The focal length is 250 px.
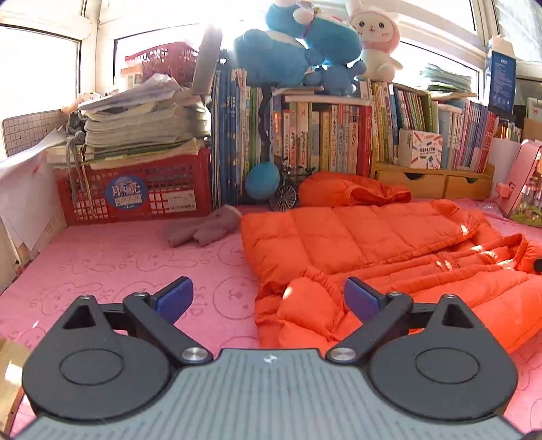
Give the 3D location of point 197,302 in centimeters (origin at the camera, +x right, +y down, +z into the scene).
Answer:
(-8.4, 9.7, 27.6)

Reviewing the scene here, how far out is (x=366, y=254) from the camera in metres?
0.271

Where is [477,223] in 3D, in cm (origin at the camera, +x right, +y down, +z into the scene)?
(33.7, 0.7, 31.1)

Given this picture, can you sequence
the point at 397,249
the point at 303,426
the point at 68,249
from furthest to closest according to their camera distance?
1. the point at 68,249
2. the point at 397,249
3. the point at 303,426

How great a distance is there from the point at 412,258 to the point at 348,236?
0.283ft

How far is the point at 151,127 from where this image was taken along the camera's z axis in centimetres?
38.4

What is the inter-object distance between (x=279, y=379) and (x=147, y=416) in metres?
0.032

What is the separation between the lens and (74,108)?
0.426 metres

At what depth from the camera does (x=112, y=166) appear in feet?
1.211

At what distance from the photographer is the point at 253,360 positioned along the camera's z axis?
0.190 feet

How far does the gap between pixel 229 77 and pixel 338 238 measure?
14.20 inches

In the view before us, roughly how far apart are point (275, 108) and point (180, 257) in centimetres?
35.2

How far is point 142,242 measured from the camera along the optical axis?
404 mm

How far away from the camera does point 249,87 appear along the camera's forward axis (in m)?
0.453

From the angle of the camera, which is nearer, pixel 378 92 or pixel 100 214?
pixel 100 214

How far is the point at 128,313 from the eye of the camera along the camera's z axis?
0.075 m

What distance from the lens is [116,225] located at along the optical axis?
0.466 m

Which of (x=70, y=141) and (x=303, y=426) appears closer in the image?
(x=303, y=426)

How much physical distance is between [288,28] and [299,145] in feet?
0.905

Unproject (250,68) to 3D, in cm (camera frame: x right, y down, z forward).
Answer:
(-4.0, -30.7, 44.6)

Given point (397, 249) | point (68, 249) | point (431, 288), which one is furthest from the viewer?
point (68, 249)

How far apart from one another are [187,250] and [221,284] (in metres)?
0.105

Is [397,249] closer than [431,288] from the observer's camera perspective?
No
